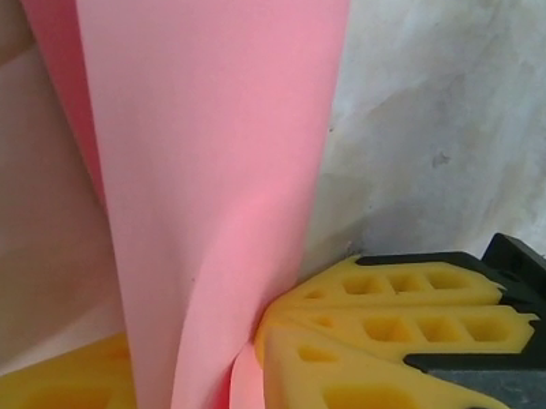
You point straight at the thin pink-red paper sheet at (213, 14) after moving 0.001 m left and 0.053 m up.
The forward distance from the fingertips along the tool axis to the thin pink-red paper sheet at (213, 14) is 0.026 m.
